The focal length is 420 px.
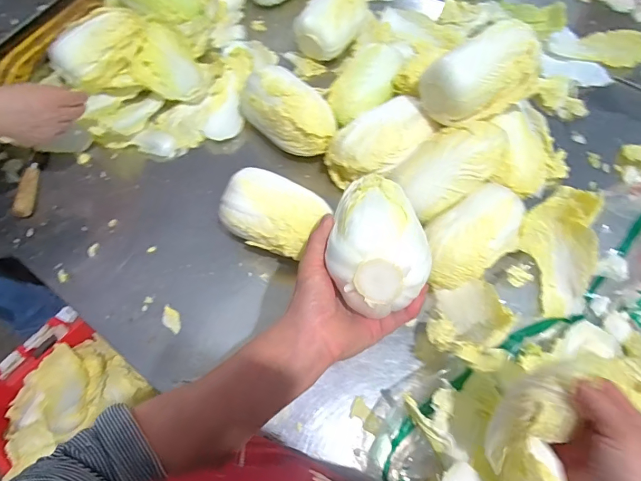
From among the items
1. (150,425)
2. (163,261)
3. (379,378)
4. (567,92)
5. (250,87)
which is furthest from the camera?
(567,92)

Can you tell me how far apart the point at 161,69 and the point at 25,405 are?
2.917 feet

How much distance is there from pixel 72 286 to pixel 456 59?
631mm

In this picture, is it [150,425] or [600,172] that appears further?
[600,172]

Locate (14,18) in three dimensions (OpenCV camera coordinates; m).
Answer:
(-0.523, -0.380, 0.710)

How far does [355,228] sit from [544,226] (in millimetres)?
382

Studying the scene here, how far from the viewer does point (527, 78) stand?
0.603 meters

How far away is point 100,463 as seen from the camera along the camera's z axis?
27.8 cm

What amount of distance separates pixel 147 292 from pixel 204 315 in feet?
0.304

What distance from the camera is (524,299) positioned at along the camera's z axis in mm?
585

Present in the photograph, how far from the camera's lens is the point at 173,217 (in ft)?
2.156

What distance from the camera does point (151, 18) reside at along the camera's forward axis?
2.481 feet

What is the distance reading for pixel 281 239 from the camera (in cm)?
56.0

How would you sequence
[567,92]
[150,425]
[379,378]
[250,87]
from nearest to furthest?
[150,425] → [379,378] → [250,87] → [567,92]

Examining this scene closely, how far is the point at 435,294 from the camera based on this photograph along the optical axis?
1.931 feet

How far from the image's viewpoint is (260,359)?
319mm

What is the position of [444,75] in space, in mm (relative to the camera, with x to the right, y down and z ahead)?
(166, -222, 558)

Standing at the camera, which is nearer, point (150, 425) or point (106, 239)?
point (150, 425)

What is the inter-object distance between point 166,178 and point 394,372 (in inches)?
18.59

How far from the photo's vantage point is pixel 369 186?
386mm

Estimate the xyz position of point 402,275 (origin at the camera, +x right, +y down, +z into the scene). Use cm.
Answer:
(6.6, 2.7, 33.1)

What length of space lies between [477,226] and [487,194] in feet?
0.210

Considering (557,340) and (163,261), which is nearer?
(557,340)
